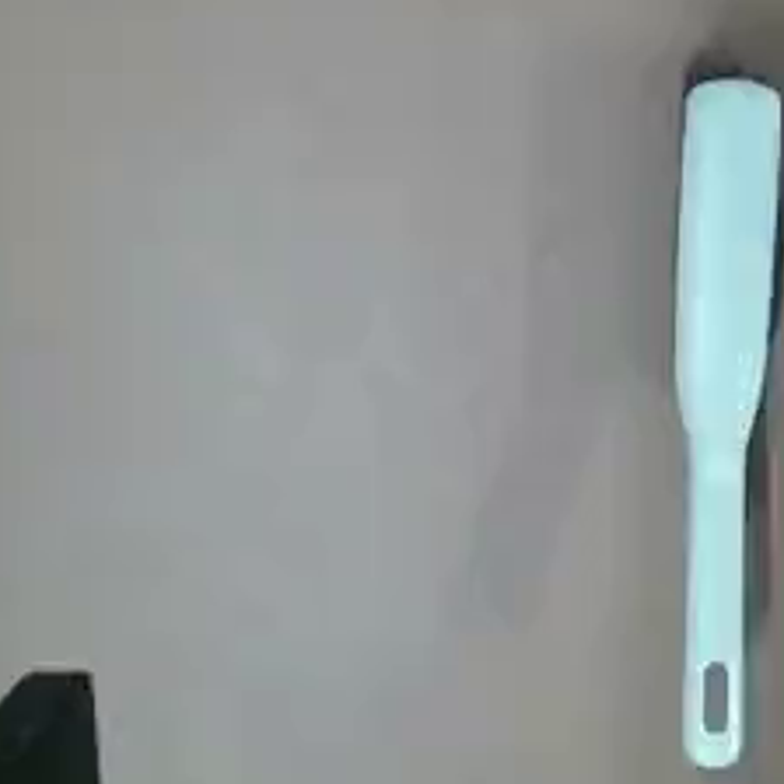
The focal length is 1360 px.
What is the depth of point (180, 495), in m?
0.618
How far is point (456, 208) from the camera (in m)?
0.600
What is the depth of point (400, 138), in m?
0.596
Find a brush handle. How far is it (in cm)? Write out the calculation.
Pixel: (715, 470)
Edges: (714, 449), (714, 768)
Span in pixels = 768 − 449 = 319 px
Physical span ≈ 12.6 cm
Depth = focal length × physical span / span in pixels = 1360 × 12.6 / 319 = 53.7 cm
